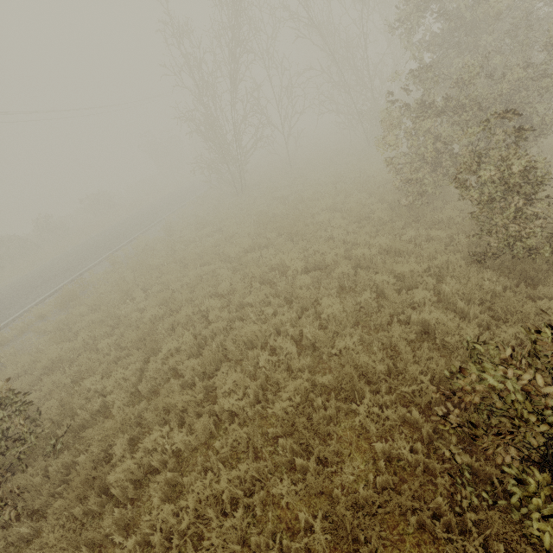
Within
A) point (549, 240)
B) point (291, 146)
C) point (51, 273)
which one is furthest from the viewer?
point (291, 146)

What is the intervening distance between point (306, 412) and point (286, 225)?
8.54 meters

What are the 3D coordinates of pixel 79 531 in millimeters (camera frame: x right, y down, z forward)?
(-2883, 3744, 4055)

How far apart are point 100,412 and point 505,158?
9509mm

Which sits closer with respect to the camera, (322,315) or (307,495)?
(307,495)

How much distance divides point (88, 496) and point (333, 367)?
184 inches

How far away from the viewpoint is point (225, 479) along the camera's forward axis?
3799 millimetres

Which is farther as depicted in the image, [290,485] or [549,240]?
[549,240]

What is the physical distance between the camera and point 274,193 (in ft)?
56.0

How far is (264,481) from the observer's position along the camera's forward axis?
4.01 metres

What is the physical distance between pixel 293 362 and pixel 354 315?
184 centimetres

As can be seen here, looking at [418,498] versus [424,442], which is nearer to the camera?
[418,498]

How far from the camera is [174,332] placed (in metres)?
8.18

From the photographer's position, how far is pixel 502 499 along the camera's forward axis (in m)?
3.25

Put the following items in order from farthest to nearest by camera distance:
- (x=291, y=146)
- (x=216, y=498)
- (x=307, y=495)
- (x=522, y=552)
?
(x=291, y=146), (x=216, y=498), (x=307, y=495), (x=522, y=552)

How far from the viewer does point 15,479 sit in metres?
4.71

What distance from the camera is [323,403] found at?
4828mm

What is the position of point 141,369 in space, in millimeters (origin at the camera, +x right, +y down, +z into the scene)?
(-3429, 2355, 7012)

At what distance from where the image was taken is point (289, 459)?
416 cm

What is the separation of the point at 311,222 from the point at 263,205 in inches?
190

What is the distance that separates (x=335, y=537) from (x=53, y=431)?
634cm
